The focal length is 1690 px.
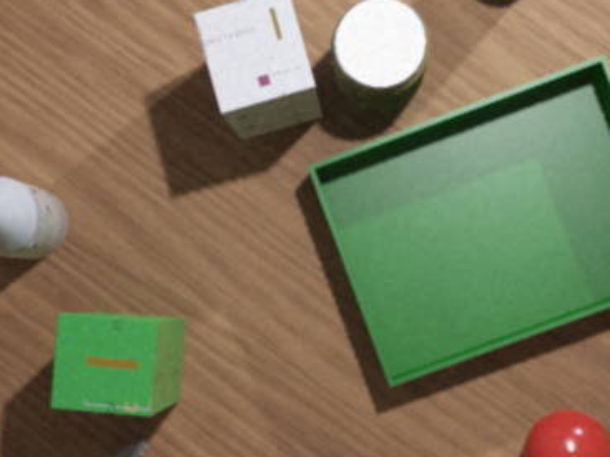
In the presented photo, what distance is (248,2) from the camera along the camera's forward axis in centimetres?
120.9

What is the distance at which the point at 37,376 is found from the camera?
1.407m

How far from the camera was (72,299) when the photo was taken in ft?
4.620

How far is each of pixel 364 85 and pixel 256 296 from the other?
22.6 centimetres

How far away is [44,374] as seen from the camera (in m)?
1.406

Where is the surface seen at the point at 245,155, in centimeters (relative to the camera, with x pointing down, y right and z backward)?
(-6.1, -5.0, -140.8)

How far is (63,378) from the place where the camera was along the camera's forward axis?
3.950 ft

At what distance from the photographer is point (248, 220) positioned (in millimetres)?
1406

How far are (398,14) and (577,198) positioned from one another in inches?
9.38

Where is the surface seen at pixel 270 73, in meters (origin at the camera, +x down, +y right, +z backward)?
(-0.110, -0.025, -1.206)

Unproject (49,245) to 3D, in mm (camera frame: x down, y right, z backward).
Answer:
(13, -208, -1363)

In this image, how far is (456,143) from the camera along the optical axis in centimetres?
139.9

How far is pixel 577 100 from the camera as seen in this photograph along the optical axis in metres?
1.397

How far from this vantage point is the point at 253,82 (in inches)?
47.50
